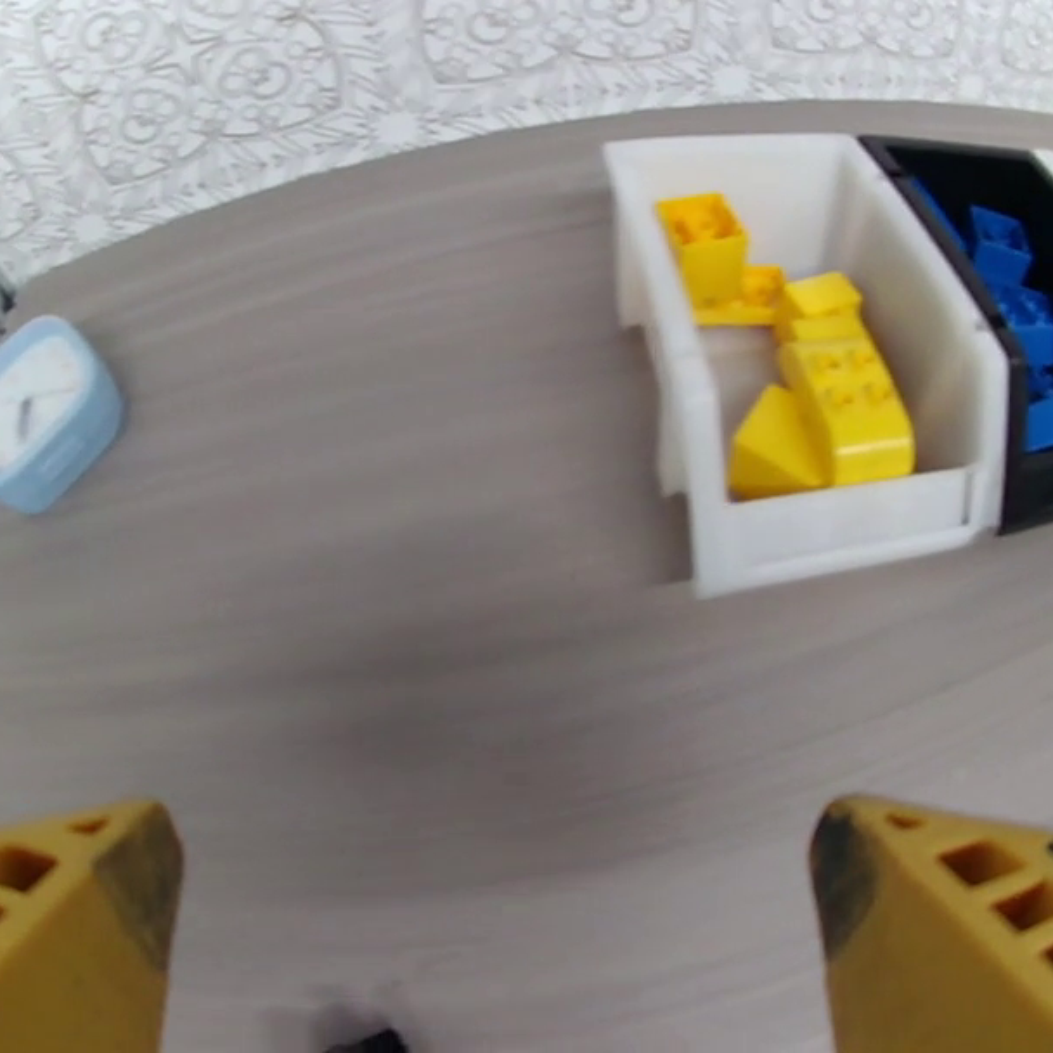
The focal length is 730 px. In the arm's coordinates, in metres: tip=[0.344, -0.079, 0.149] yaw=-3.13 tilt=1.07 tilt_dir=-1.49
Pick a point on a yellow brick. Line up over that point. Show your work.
Yellow brick: at (709, 239)
Spot straight below the gripper: (538, 898)
Error right in the picture: about 0.084 m
Error up in the picture: about 0.226 m
Picture right, in the arm's axes = (cos(yaw), sin(yaw)) = (cos(-3.13), sin(-3.13)) = (-1.000, -0.012)
Picture up, in the arm's axes = (-sin(yaw), cos(yaw)) = (0.012, -1.000)
Move = error right * picture right + error up * picture up = 0.084 * (-1.000, -0.012) + 0.226 * (0.012, -1.000) = (-0.081, -0.227) m
Target = tip + move = (0.344, -0.079) + (-0.081, -0.227) = (0.263, -0.306) m
Length of the move = sqrt((-0.081)^2 + (-0.227)^2) = 0.241 m
Lined up before moving (within 0.02 m)? 0.241 >= 0.02, so no
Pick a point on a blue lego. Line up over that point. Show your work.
Blue lego: at (1026, 309)
Spot straight below the gripper: (538, 898)
Error right in the picture: about 0.237 m
Error up in the picture: about 0.197 m
Picture right, in the arm's axes = (cos(yaw), sin(yaw)) = (cos(-3.13), sin(-3.13)) = (-1.000, -0.012)
Picture up, in the arm's axes = (-sin(yaw), cos(yaw)) = (0.012, -1.000)
Move = error right * picture right + error up * picture up = 0.237 * (-1.000, -0.012) + 0.197 * (0.012, -1.000) = (-0.235, -0.200) m
Target = tip + move = (0.344, -0.079) + (-0.235, -0.200) = (0.109, -0.279) m
Length of the move = sqrt((-0.235)^2 + (-0.200)^2) = 0.309 m
Lined up before moving (within 0.02 m)? 0.309 >= 0.02, so no
